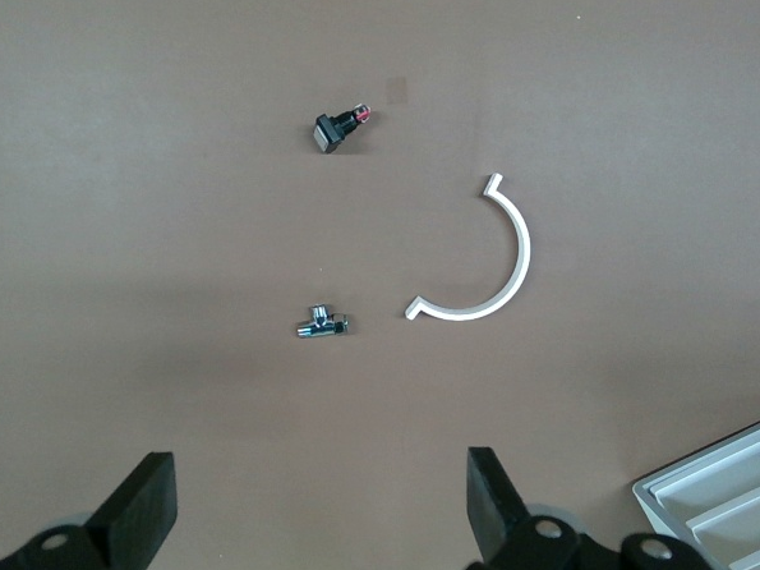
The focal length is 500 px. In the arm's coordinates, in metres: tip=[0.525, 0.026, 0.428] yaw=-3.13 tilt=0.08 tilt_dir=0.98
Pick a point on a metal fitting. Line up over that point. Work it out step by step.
Metal fitting: pixel (323, 325)
Going straight down, the gripper lands at: (363, 269)
Gap right in the image ≈ -0.048 m
Gap up in the image ≈ -0.064 m
Image right, in the arm's axes = (cos(yaw), sin(yaw)) = (cos(-3.13), sin(-3.13)) = (-1.000, -0.012)
Image up, in the arm's axes = (-sin(yaw), cos(yaw)) = (0.012, -1.000)
Move = gap right × image right + gap up × image up = -0.048 × (-1.000, -0.012) + (-0.064) × (0.012, -1.000) = (0.047, 0.065) m
New position = tip + move = (0.525, 0.026) + (0.047, 0.065) = (0.572, 0.091) m
Length of the move = √(0.047² + 0.065²) = 0.080 m
Lined up to begin with (within 0.02 m)? 0.080 ≥ 0.02, so no
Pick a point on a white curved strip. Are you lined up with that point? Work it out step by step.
White curved strip: pixel (420, 306)
Going straight down, the gripper lands at: (363, 269)
Gap right in the image ≈ 0.067 m
Gap up in the image ≈ -0.043 m
Image right, in the arm's axes = (cos(yaw), sin(yaw)) = (cos(-3.13), sin(-3.13)) = (-1.000, -0.012)
Image up, in the arm's axes = (-sin(yaw), cos(yaw)) = (0.012, -1.000)
Move = gap right × image right + gap up × image up = 0.067 × (-1.000, -0.012) + (-0.043) × (0.012, -1.000) = (-0.068, 0.042) m
New position = tip + move = (0.525, 0.026) + (-0.068, 0.042) = (0.457, 0.068) m
Length of the move = √((-0.068)² + 0.042²) = 0.080 m
Lined up (within 0.02 m)? 0.080 ≥ 0.02, so no
